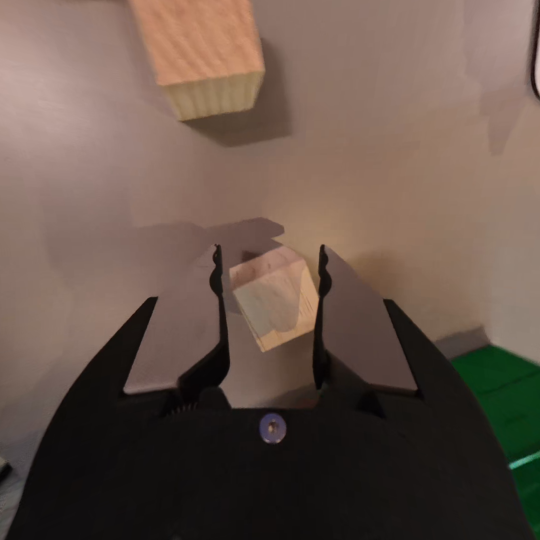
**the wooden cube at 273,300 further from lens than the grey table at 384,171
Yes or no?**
no

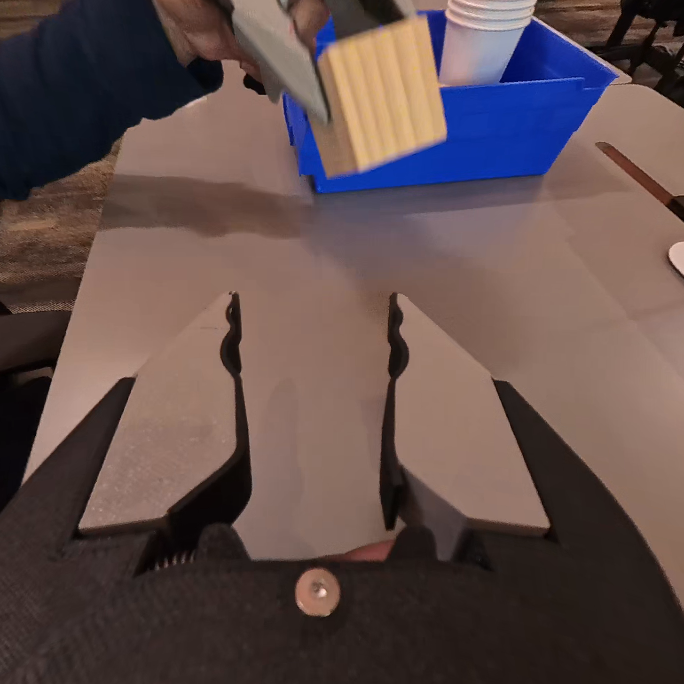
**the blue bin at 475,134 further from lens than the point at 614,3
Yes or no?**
no

